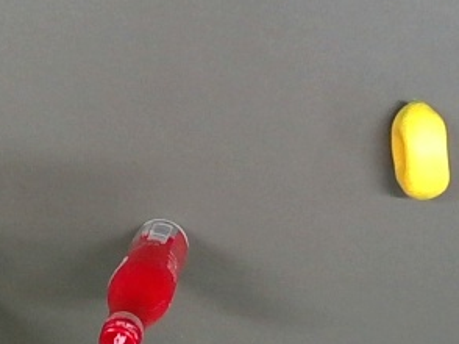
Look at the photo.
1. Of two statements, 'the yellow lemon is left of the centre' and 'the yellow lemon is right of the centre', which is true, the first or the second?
the second
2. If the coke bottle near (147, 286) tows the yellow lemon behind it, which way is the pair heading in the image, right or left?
left
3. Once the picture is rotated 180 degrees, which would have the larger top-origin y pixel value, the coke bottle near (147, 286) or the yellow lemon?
the yellow lemon
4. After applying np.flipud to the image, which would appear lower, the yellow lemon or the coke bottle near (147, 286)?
the yellow lemon
